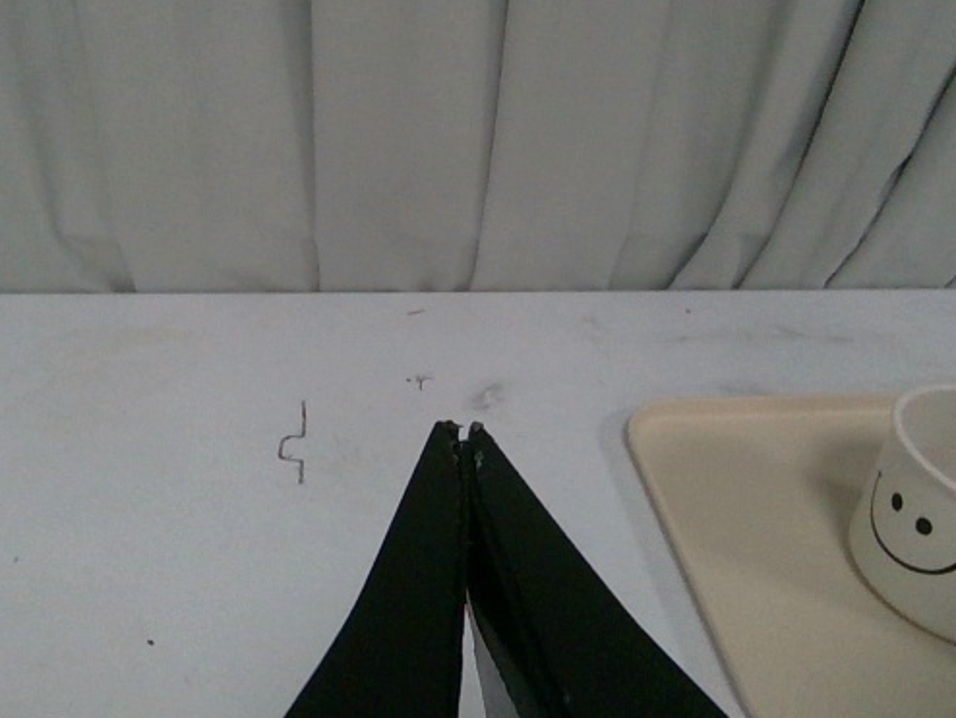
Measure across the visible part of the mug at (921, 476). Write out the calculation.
Real size ~ 10.7 cm
Edge pixels: (921, 389), (921, 626)
Size in pixels = 626 - 389 = 237 px
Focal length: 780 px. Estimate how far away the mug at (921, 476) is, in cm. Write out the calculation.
Distance from the camera = focal length * real size / size in pixels = 780 * 10.7 / 237 = 35.2 cm
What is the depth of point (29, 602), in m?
0.369
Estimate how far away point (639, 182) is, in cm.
55.1
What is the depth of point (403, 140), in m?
0.511
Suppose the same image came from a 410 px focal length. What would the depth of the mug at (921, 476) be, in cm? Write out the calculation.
Distance from the camera = focal length * real size / size in pixels = 410 * 10.7 / 237 = 18.5 cm
